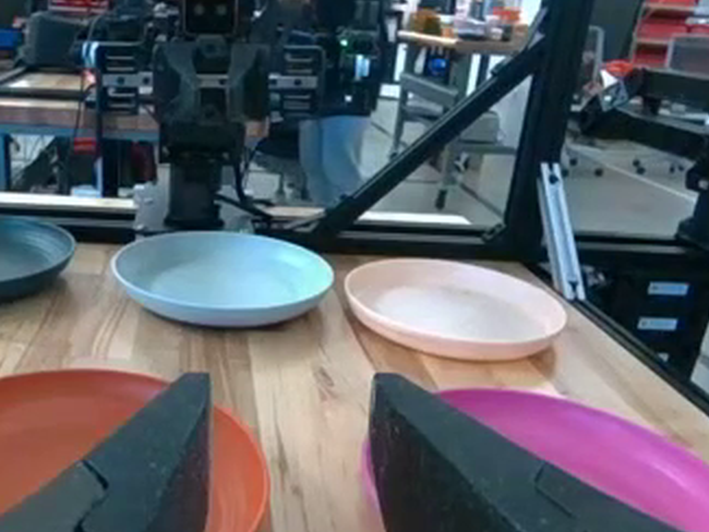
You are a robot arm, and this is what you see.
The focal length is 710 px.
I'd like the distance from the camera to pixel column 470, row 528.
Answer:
74 mm
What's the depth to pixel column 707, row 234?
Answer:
871 mm
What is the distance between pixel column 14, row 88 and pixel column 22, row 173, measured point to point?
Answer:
255 mm
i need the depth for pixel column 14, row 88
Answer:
1746 mm
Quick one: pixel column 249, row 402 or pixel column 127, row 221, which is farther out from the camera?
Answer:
pixel column 127, row 221
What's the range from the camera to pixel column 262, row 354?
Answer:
532 mm
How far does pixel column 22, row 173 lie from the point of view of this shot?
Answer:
1891 mm
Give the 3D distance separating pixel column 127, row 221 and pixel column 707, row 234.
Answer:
655 mm
